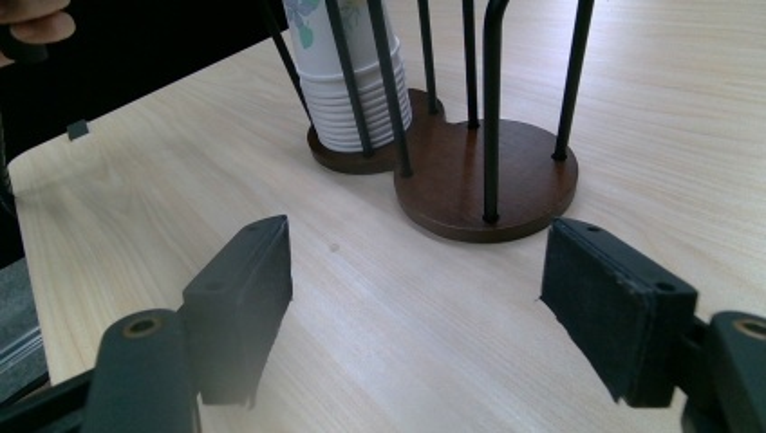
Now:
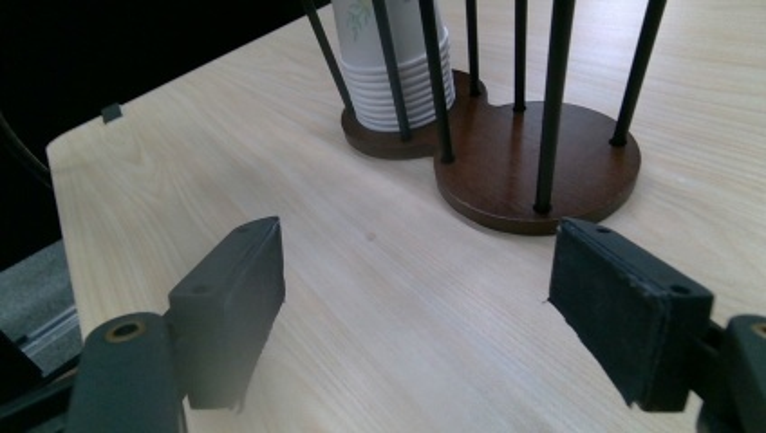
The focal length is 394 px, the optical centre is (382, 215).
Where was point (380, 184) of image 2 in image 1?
[344, 198]
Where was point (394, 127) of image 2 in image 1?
[357, 146]
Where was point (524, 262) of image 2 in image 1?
[476, 268]
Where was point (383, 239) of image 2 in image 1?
[346, 249]
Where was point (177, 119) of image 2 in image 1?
[146, 137]
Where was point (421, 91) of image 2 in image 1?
[381, 112]
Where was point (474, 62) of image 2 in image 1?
[430, 80]
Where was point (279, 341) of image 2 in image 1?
hidden
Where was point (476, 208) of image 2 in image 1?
[431, 219]
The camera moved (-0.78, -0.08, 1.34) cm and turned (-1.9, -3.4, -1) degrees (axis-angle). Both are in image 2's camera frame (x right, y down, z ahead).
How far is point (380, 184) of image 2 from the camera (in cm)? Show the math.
In image 1: (344, 198)
Lens distortion: small
Corrected for the turn = (344, 198) rotated by (1.9, 3.4, 1) degrees = (368, 185)
Disparity in x = 368 - 380 = -12 px
Pixels from centre = 368 - 382 = -14 px
Depth = (focal length · move right - pixels from centre · move ahead) / disparity = (394 · (-0.78) - (-14) · 1.34) / (-12) = (-307.32 - (-18.76)) / (-12) = -288.56 / (-12) = 24.0 cm
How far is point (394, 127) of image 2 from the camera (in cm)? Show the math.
In image 1: (357, 146)
Lens distortion: small
Corrected for the turn = (357, 146) rotated by (1.9, 3.4, 1) degrees = (382, 132)
Disparity in x = 382 - 394 = -12 px
Pixels from centre = 382 - 382 = 0 px
Depth = (focal length · move right - pixels from centre · move ahead) / disparity = (394 · (-0.78) - 0 · 1.34) / (-12) = (-307.32 - 0) / (-12) = -307.32 / (-12) = 25.6 cm
